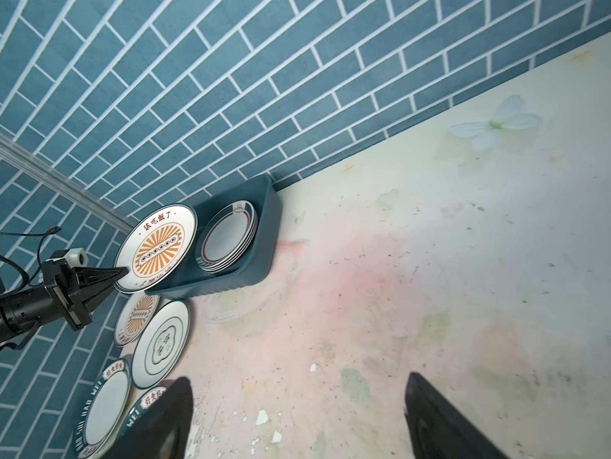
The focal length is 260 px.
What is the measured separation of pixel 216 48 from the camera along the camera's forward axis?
18.21 inches

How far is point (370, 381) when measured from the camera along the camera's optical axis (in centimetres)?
31.9

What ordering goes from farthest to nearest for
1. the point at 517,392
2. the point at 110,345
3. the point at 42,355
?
the point at 110,345
the point at 42,355
the point at 517,392

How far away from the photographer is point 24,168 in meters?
0.62

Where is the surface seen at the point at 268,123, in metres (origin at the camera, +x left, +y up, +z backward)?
(0.081, 0.212, -0.564)

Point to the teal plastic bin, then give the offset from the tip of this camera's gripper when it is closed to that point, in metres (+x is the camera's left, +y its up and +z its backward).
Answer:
(262,246), offset (0.078, 0.022, -0.404)

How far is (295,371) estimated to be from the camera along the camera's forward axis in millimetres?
375

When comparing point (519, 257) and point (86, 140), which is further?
point (86, 140)

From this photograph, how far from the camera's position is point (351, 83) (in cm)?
50.4

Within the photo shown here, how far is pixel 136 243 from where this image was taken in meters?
0.48

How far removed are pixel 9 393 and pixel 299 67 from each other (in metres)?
0.84

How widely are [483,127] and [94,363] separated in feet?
3.23

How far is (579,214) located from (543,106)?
192mm

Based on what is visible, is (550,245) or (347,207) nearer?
(550,245)

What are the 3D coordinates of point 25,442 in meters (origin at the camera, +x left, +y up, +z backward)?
(0.578, -0.407, -0.486)

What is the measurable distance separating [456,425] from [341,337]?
1.037 ft

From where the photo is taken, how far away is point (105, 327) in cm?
67.3

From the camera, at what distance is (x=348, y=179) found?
545 millimetres
